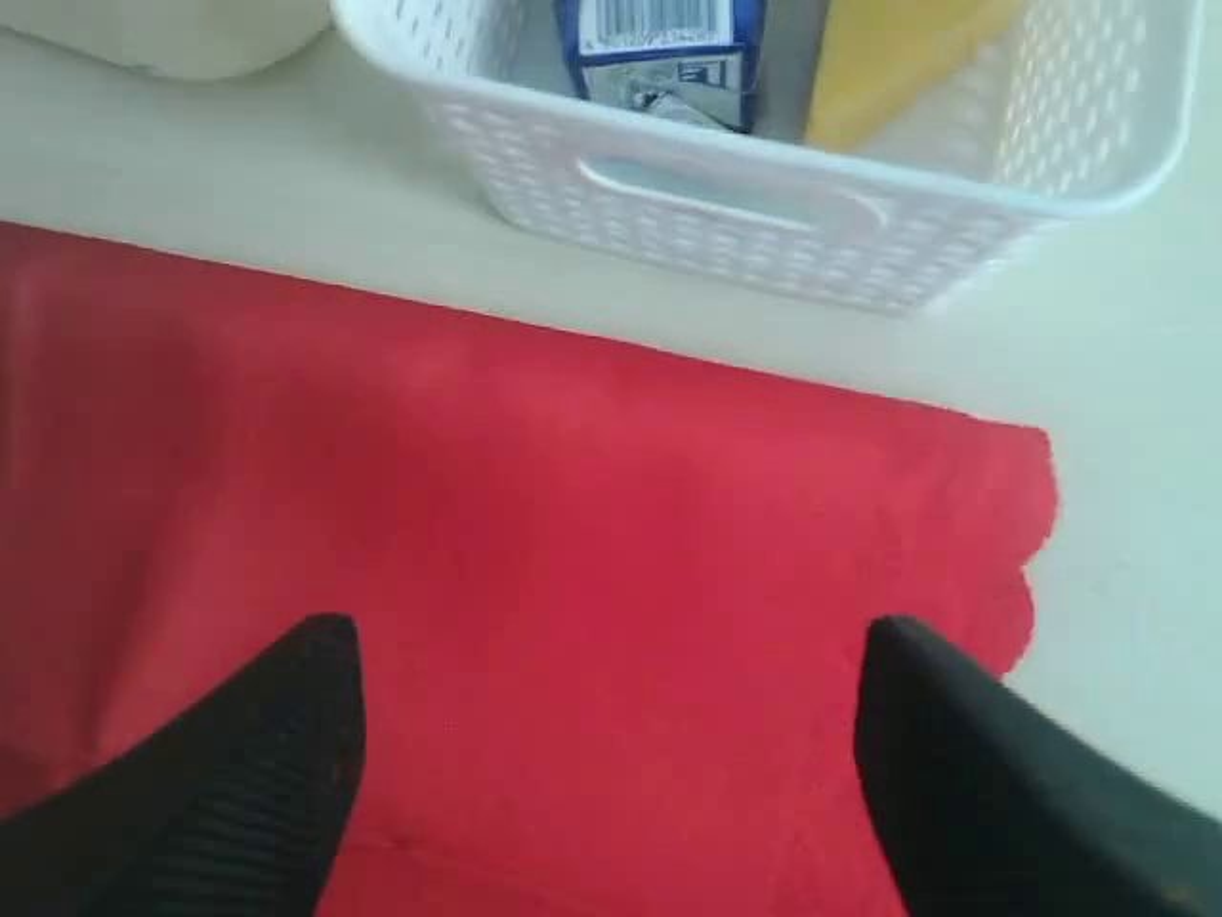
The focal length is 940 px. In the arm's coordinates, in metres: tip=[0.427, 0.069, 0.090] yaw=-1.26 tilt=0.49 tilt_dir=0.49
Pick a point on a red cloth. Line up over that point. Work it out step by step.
Red cloth: pixel (573, 497)
Going straight down, the gripper lands at: (648, 619)
Offset right in the picture ≈ -0.018 m
Offset up in the picture ≈ 0.029 m
Picture right, in the arm's axes = (cos(yaw), sin(yaw)) = (cos(-1.26), sin(-1.26)) = (0.306, -0.952)
Picture up, in the arm's axes = (-sin(yaw), cos(yaw)) = (0.952, 0.306)
Move = offset right × picture right + offset up × picture up = -0.018 × (0.306, -0.952) + 0.029 × (0.952, 0.306) = (0.022, 0.026) m
Goal = tip + move = (0.427, 0.069) + (0.022, 0.026) = (0.449, 0.095) m
Distance to move = √(0.022² + 0.026²) = 0.034 m
Lined up to begin with (within 0.02 m)? 0.034 ≥ 0.02, so no
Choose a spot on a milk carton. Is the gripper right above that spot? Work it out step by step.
Milk carton: pixel (659, 46)
Going straight down, the gripper lands at: (648, 619)
Offset right in the picture ≈ 0.002 m
Offset up in the picture ≈ 0.124 m
Picture right, in the arm's axes = (cos(yaw), sin(yaw)) = (cos(-1.26), sin(-1.26)) = (0.306, -0.952)
Picture up, in the arm's axes = (-sin(yaw), cos(yaw)) = (0.952, 0.306)
Move = offset right × picture right + offset up × picture up = 0.002 × (0.306, -0.952) + 0.124 × (0.952, 0.306) = (0.119, 0.036) m
Goal = tip + move = (0.427, 0.069) + (0.119, 0.036) = (0.546, 0.105) m
Distance to move = √(0.119² + 0.036²) = 0.124 m
Lined up (within 0.02 m)? 0.124 ≥ 0.02, so no
